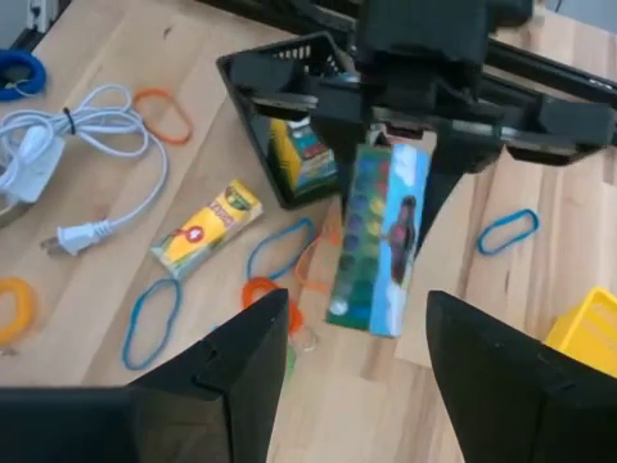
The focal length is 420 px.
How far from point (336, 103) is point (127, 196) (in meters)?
0.254

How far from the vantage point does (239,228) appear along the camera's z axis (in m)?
0.370

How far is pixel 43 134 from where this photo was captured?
0.341 meters

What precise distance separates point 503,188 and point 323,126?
0.298 m

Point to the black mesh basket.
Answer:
[262, 139]

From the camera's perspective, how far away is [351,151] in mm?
204

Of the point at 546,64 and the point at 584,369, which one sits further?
the point at 546,64

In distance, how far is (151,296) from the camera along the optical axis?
35.3 centimetres

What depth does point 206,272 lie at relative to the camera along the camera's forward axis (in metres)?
0.365

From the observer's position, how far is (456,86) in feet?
0.633

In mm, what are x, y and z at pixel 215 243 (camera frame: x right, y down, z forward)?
(-80, 11, 362)

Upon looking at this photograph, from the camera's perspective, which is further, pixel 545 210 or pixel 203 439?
pixel 545 210

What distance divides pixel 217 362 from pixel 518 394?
0.156 feet

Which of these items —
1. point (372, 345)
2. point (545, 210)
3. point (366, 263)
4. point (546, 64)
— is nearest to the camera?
point (366, 263)

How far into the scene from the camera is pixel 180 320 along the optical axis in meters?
0.348

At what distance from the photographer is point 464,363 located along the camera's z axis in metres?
0.082

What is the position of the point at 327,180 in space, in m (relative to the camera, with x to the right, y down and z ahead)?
(0.016, -0.042, 0.346)

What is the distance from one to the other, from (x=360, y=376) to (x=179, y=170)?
0.248 metres
